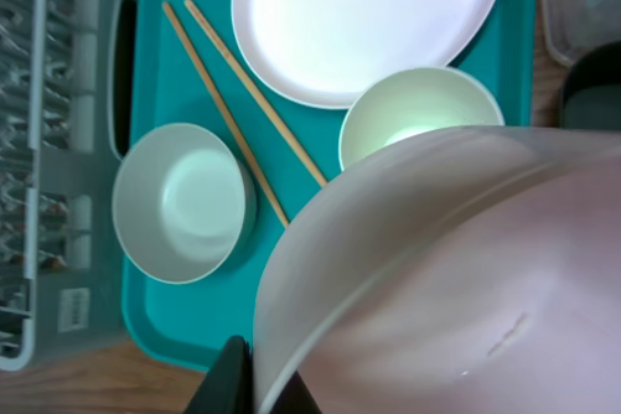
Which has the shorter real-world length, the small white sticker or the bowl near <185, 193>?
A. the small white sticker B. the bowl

A. the small white sticker

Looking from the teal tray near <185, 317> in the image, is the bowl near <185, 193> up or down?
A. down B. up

B. up

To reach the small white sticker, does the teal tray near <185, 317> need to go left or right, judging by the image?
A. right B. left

B. left

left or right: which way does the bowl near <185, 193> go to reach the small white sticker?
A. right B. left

B. left

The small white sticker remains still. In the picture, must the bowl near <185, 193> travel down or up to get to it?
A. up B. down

B. down

